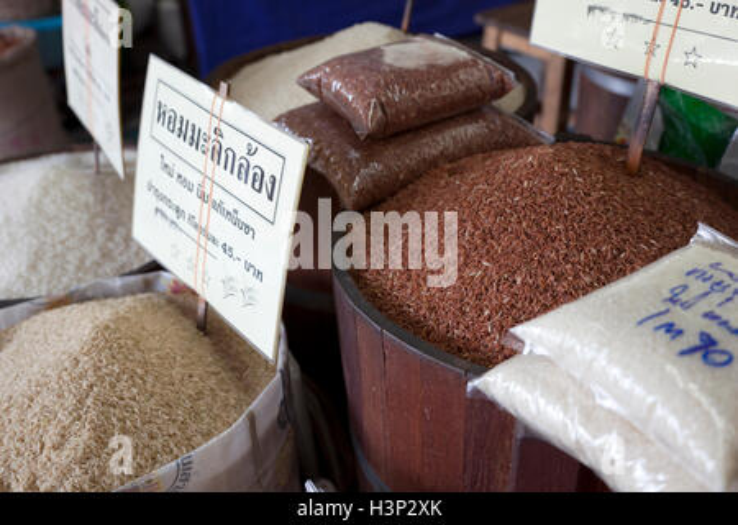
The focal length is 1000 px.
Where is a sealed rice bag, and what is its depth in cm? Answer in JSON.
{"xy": [397, 151], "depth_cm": 114.9}
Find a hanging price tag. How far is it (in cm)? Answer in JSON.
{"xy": [218, 200], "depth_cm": 98.4}
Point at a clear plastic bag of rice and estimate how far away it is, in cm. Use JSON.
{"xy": [583, 425], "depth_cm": 80.0}
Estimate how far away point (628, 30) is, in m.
1.017
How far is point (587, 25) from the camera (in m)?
1.056
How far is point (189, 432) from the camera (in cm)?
99.1
